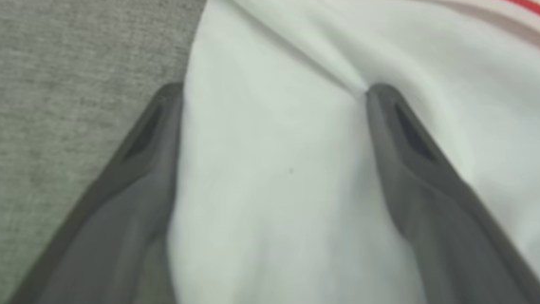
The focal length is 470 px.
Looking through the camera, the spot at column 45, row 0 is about 4.4 inches away.
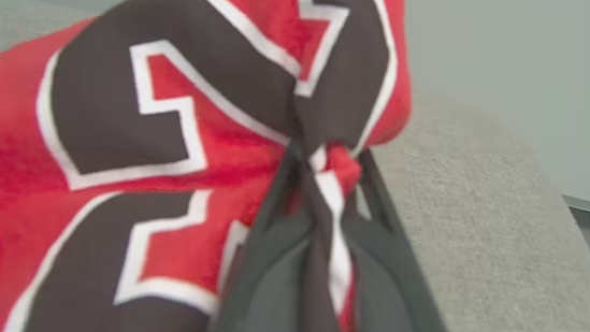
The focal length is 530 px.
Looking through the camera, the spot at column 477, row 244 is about 9.1 inches away.
